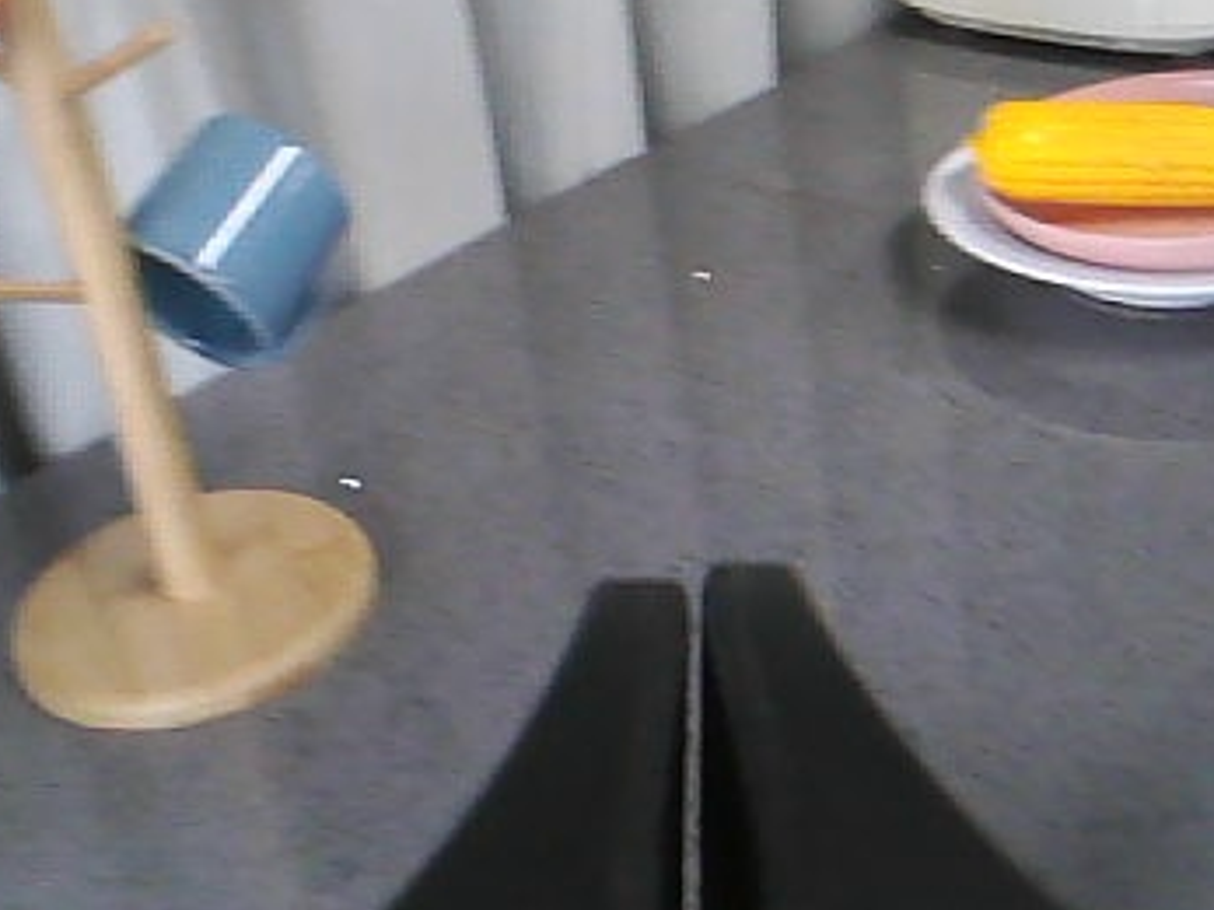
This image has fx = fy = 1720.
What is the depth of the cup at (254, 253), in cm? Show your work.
True span ≈ 6.7 cm
Opposite edges: (154, 186), (320, 297)
Span in the image = √((320 - 154)² + (297 - 186)²) = 200 px
Depth = focal length × true span / span in the image = 1720 × 6.7 / 200 = 57.6 cm
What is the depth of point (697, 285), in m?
0.781
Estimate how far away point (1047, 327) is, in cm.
71.2
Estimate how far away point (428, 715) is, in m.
0.533
